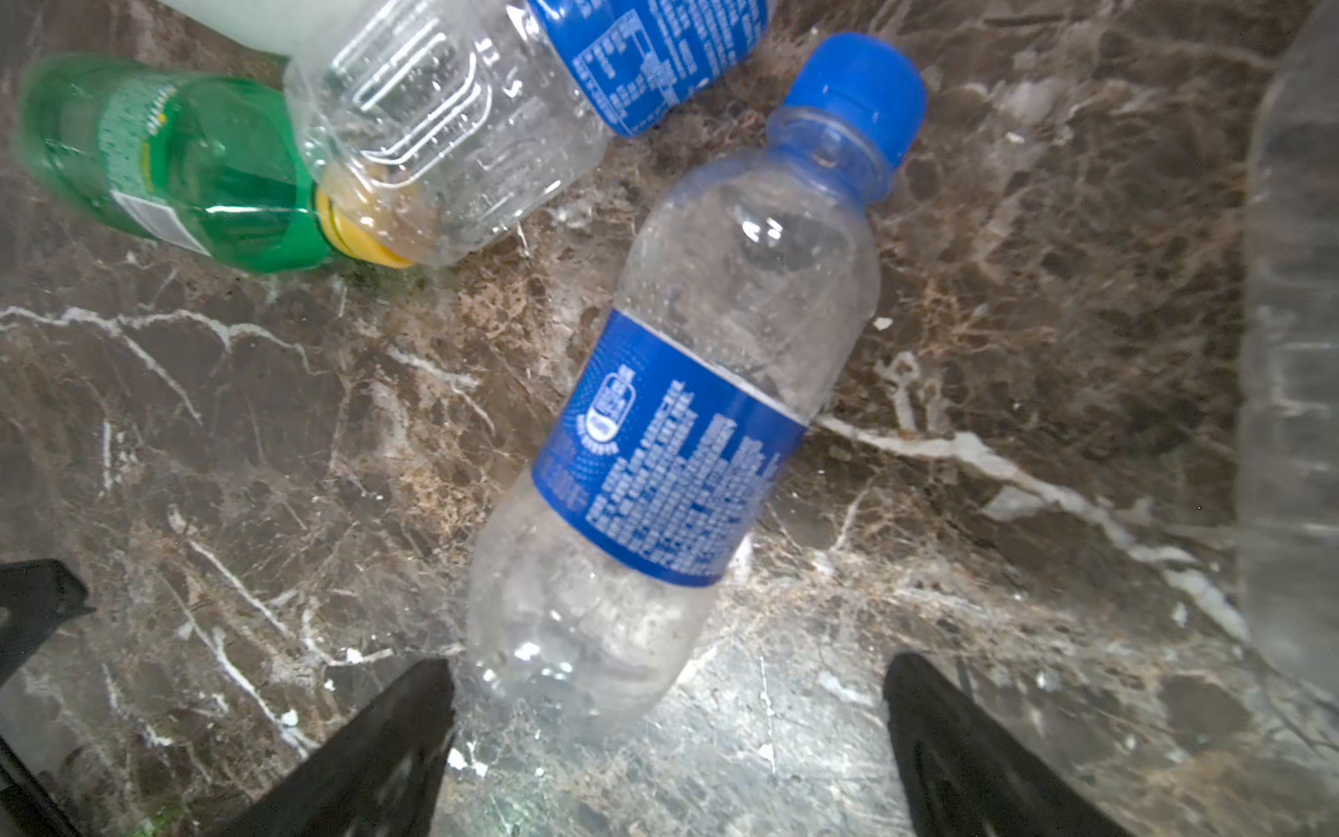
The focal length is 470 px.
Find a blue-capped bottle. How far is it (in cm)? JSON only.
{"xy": [690, 381], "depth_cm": 9.3}
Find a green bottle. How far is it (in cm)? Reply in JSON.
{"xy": [160, 149], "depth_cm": 14.4}
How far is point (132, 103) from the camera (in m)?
0.146
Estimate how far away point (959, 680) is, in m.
0.128
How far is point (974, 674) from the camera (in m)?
0.127
